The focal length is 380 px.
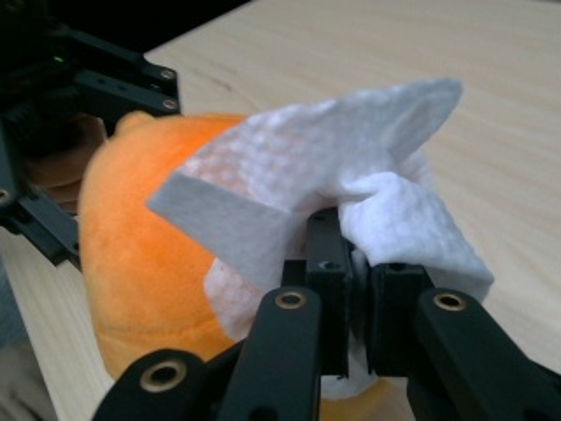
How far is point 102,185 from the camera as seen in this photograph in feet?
0.435

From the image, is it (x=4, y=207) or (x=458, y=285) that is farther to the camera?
(x=4, y=207)

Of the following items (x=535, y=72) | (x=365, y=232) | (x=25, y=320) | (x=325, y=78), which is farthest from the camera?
(x=325, y=78)

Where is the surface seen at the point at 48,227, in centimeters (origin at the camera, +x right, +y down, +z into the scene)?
(-8.0, 0.6, 13.8)

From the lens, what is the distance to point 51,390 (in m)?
0.233

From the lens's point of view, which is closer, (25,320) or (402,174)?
(402,174)

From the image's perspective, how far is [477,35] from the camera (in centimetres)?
39.9

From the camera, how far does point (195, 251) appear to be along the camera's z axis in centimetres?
10.1

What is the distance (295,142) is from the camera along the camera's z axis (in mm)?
93

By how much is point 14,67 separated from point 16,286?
188 mm

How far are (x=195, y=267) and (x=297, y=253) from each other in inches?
1.04

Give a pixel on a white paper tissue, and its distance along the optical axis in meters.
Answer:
[351,186], 0.093 meters

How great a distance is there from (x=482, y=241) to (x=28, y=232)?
0.234m

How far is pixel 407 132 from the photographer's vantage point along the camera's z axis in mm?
101

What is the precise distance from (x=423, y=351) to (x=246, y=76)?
0.422 m

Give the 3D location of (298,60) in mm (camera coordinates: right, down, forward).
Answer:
(22, -175, 443)

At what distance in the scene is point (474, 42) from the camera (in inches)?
15.42

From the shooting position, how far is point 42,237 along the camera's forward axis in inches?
5.44
